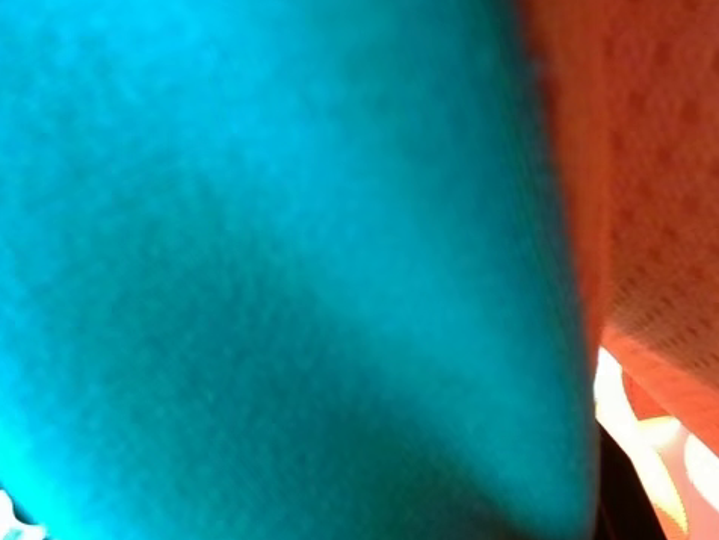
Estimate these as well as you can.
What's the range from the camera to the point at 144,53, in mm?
around 43 millimetres
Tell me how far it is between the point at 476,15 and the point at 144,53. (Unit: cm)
around 2.4 centimetres
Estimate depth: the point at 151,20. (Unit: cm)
around 4.2 centimetres
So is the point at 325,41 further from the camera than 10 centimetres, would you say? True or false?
false
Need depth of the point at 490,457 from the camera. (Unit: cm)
around 5.5 centimetres
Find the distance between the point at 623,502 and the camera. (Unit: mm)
around 62 millimetres
